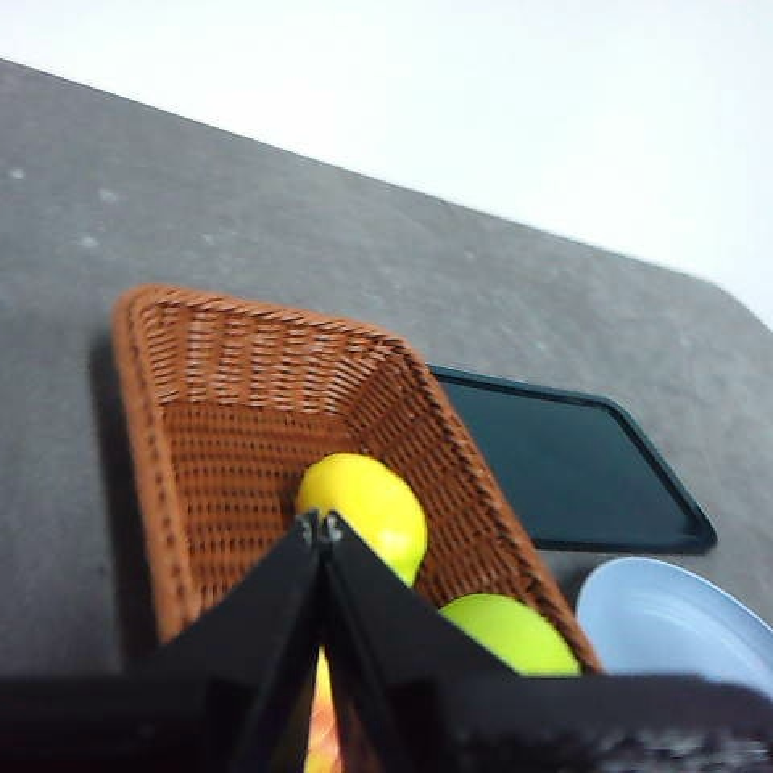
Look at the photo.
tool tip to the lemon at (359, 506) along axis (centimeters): 18.0
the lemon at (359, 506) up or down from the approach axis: down
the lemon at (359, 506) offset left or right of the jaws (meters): right 0.018
